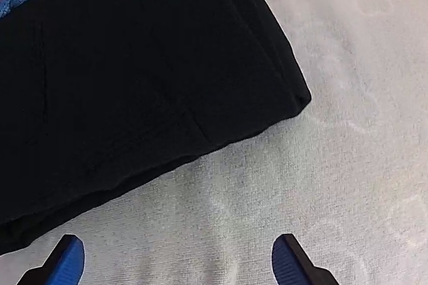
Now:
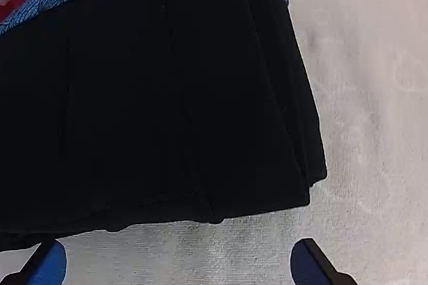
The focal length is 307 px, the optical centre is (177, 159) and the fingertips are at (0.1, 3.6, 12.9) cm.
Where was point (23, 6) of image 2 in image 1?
out of view
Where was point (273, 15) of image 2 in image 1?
out of view
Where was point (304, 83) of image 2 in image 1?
[273, 23]
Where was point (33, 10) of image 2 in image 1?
[5, 8]
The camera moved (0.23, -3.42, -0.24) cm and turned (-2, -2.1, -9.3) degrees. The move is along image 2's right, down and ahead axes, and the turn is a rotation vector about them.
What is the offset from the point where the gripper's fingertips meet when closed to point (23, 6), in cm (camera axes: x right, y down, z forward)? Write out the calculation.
In image 1: out of view, so can't triangulate
Depth by eye ≈ 21.4 cm
Right of the camera ≈ -13.1 cm
Down from the camera ≈ -13.1 cm
From the fingertips = (right, down, depth) − fingertips = (-13.1, -13.1, 21.4) − (0.1, 3.6, 12.9) = (-13.2, -16.7, 8.5) cm
Would closing now pinch that exact spot? no
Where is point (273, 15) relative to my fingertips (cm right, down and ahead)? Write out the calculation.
In image 1: out of view, so can't triangulate
Depth by eye ≈ 14.8 cm
Right of the camera ≈ 5.3 cm
Down from the camera ≈ -7.9 cm
From the fingertips = (right, down, depth) − fingertips = (5.3, -7.9, 14.8) − (0.1, 3.6, 12.9) = (5.2, -11.5, 1.9) cm
Would closing now pinch that exact spot? no
